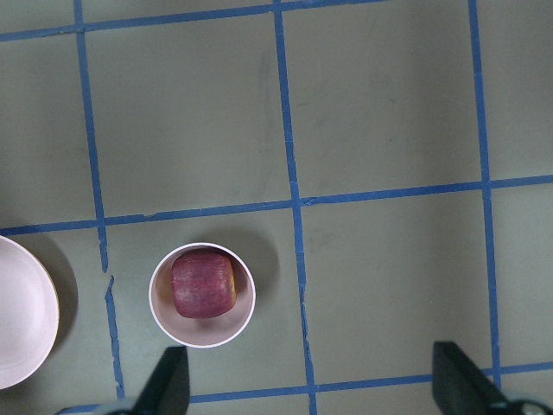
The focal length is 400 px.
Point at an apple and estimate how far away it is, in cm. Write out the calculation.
Location: (202, 276)
Edges: (198, 250), (207, 317)
Size in the image = √((207 − 198)² + (317 − 250)²) = 68 px
Actual size ≈ 7.6 cm
Distance = focal length × actual size / size in the image = 400 × 7.6 / 68 = 44.7 cm
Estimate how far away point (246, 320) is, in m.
0.45
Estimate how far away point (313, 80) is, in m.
0.48
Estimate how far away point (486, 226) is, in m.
0.49
